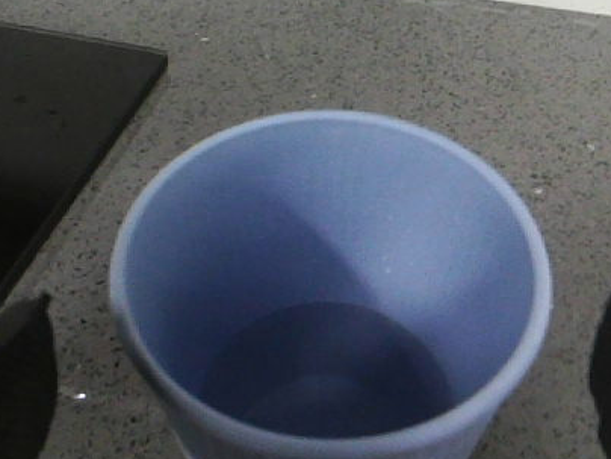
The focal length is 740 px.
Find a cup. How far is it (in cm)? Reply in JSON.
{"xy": [330, 281], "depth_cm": 20.7}
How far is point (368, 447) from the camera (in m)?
0.122
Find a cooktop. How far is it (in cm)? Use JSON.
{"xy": [0, 118], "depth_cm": 32.4}
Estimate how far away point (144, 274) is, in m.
0.156
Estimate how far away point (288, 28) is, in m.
0.393
